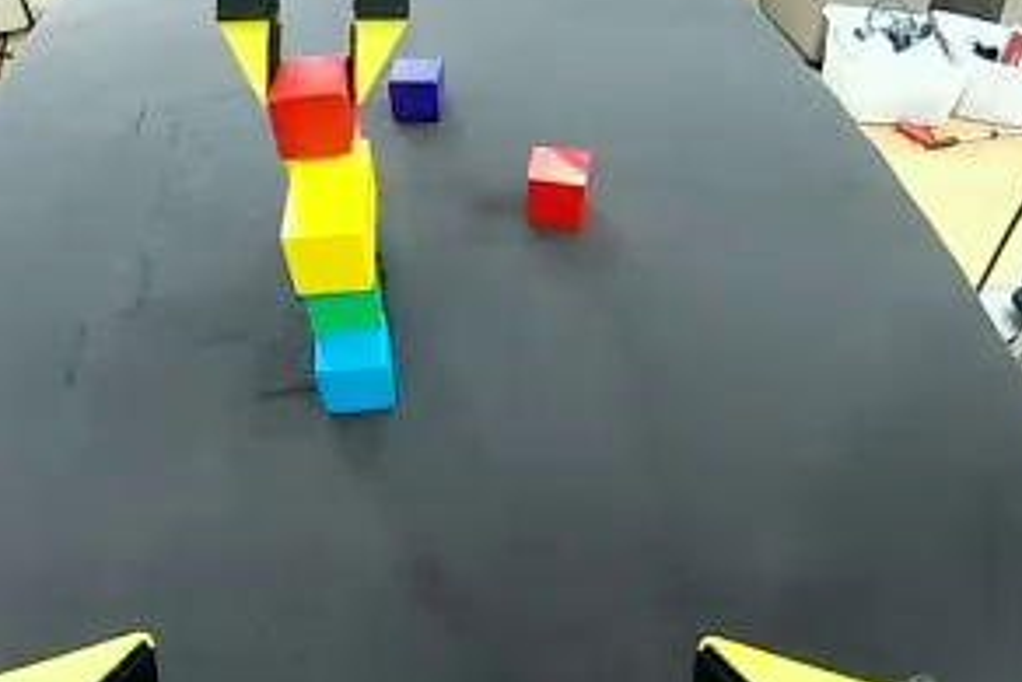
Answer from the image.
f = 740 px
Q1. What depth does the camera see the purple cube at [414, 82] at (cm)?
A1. 42.7 cm, roughly.

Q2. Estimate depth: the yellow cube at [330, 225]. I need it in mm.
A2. It's 265 mm away.

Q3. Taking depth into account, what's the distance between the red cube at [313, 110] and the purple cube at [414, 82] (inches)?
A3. About 7.1 in, straight-line.

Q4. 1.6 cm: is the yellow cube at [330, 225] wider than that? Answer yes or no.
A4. Yes

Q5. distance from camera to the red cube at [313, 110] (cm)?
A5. Around 26.8 cm.

